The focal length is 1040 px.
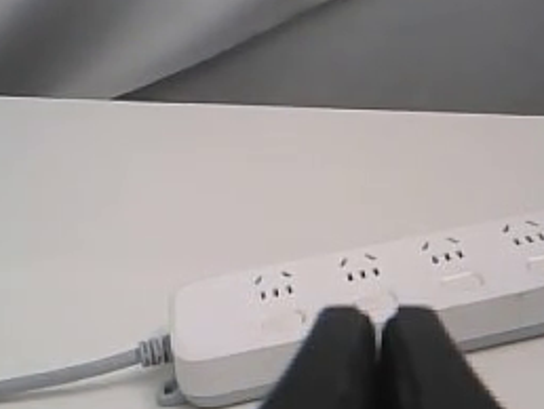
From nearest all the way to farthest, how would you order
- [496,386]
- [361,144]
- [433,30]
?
[496,386], [361,144], [433,30]

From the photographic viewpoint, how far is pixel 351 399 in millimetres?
94

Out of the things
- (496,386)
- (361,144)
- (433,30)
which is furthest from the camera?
(433,30)

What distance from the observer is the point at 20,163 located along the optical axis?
2.409 ft

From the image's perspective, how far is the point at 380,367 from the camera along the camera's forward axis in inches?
4.00

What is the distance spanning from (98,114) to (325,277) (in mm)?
369

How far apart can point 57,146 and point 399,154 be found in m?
0.250

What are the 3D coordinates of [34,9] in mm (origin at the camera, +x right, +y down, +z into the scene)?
(-224, -186, 1003)

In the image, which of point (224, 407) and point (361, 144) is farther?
point (361, 144)

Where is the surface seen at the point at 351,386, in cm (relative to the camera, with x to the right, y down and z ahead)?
(0.7, 1.7, 9.6)

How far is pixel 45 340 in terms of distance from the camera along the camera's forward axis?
1.719ft

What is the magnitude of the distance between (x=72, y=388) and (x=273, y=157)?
24.7 centimetres

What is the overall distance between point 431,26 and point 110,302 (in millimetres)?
461

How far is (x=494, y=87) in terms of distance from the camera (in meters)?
0.909

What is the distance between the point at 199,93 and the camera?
3.283 feet

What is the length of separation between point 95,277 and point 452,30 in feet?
1.474

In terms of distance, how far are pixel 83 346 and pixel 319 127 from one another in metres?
0.272

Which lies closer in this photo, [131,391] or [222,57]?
[131,391]

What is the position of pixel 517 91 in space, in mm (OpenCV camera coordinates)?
(218, -100, 905)

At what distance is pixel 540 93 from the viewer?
89.9cm

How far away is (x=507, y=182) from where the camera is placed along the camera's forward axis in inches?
23.93

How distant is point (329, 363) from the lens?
3.96 inches

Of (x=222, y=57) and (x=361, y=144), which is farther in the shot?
(x=222, y=57)
